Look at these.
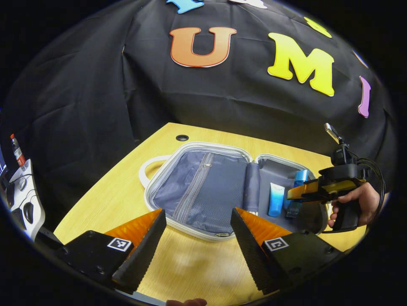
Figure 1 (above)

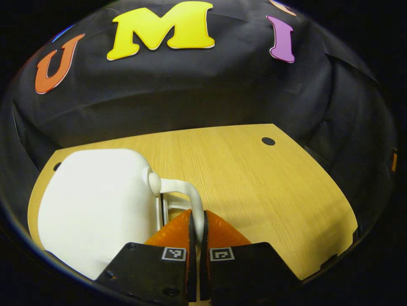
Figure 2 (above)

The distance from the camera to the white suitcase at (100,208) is 118 millimeters.
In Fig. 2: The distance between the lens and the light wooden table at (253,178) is 319 millimeters.
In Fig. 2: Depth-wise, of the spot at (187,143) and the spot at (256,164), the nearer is the spot at (256,164).
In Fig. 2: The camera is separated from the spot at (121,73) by 290 millimeters.
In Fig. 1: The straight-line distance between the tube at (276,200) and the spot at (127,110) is 719 millimeters.
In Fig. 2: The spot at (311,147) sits 554 millimeters from the camera.
